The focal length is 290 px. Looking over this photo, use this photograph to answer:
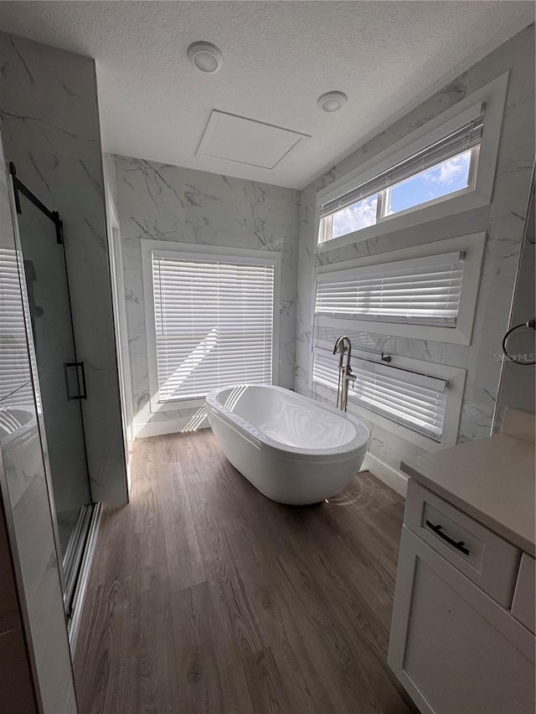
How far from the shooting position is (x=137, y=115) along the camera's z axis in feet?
6.88

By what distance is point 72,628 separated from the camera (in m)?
1.27

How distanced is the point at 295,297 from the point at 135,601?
9.96ft

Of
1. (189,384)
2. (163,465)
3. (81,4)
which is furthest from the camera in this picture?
(189,384)

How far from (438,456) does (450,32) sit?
206 centimetres

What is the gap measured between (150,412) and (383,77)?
333 cm

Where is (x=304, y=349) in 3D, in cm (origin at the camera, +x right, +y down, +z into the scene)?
(43, -9, 343)

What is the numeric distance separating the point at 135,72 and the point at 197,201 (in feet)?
4.11

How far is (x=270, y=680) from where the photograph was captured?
1137 millimetres

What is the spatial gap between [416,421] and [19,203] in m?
2.58

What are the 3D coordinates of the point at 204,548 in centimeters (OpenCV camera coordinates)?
(-38, 116, 173)

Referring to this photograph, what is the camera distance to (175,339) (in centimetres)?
313

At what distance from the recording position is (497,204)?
61.5 inches

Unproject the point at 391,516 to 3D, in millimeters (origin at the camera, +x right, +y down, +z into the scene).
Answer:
(861, 1115, 2004)

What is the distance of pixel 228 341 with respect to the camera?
11.1ft

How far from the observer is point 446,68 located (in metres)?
1.67

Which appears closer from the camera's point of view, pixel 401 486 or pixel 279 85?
pixel 279 85

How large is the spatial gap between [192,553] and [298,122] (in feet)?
9.91

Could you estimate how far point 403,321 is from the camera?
83.6 inches

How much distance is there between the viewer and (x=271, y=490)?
200cm

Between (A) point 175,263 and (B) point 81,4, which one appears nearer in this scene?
(B) point 81,4

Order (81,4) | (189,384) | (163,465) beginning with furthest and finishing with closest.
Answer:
(189,384), (163,465), (81,4)

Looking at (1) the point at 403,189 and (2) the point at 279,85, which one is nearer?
(2) the point at 279,85
